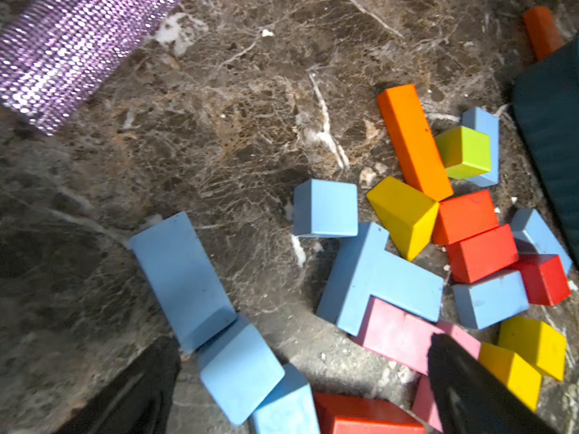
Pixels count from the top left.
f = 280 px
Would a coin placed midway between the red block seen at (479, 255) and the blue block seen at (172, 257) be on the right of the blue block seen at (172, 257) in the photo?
Yes
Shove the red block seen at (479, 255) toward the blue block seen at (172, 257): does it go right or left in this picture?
Left
